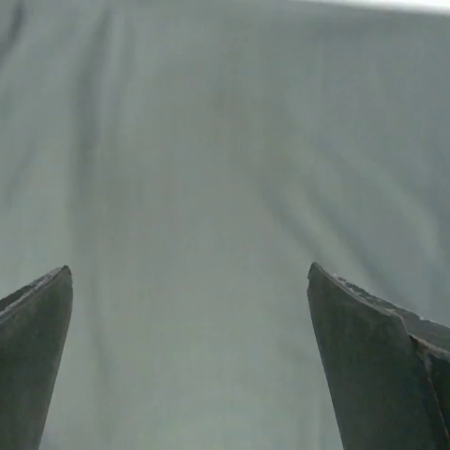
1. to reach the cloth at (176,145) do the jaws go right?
No
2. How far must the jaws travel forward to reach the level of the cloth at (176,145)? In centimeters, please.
15.6 cm
